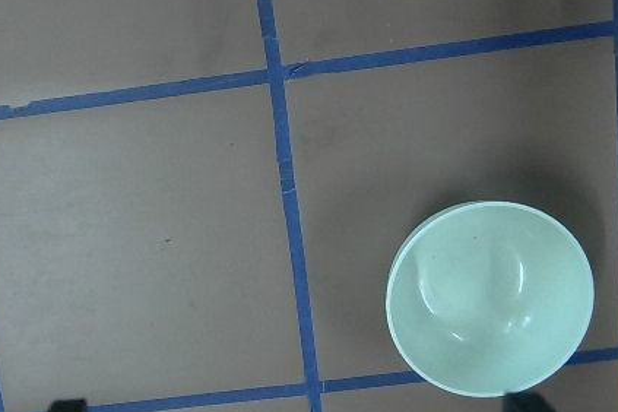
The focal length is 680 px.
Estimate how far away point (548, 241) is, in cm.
45.4
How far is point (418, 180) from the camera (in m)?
0.487
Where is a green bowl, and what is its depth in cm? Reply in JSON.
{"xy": [490, 282], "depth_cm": 49.1}
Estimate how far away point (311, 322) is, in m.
0.509
